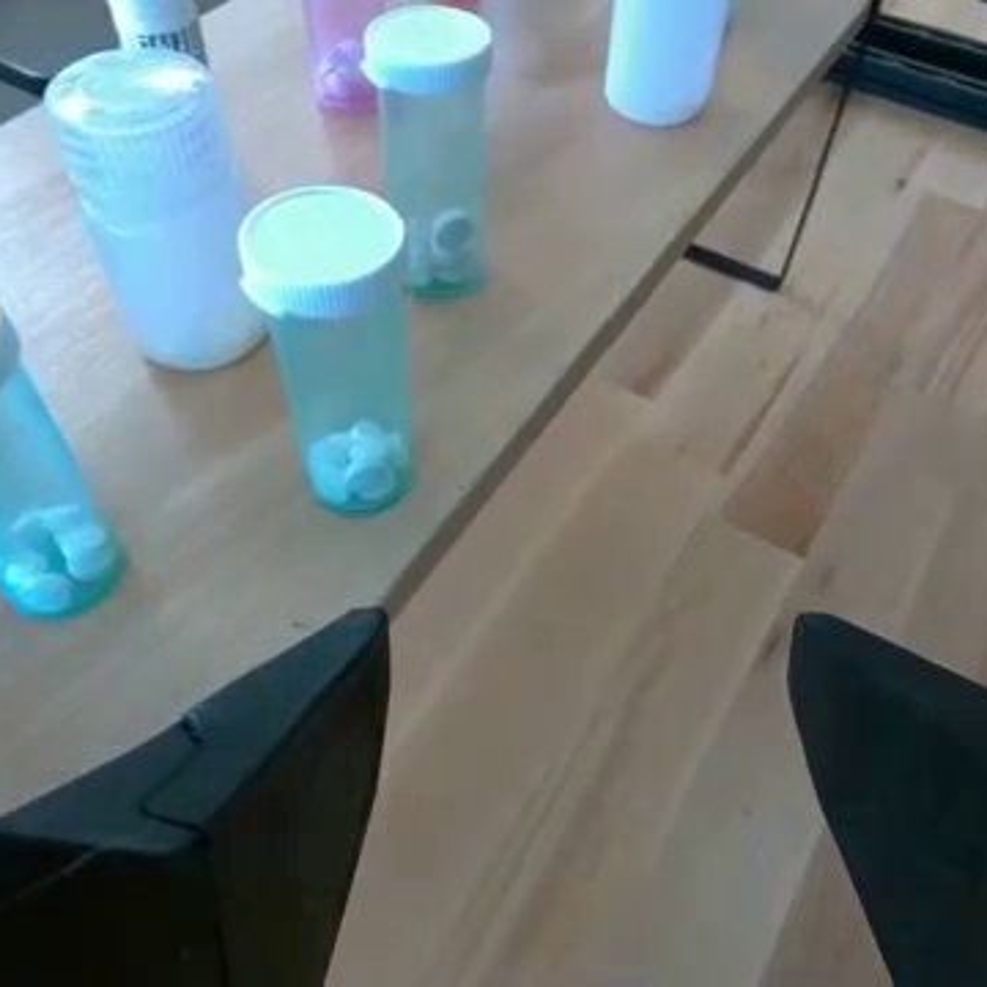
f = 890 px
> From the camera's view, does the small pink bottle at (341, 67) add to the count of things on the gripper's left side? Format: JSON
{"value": "yes"}
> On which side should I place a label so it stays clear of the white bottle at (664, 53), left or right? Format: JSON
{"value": "left"}
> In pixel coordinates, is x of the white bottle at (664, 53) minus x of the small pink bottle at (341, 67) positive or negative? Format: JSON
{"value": "positive"}
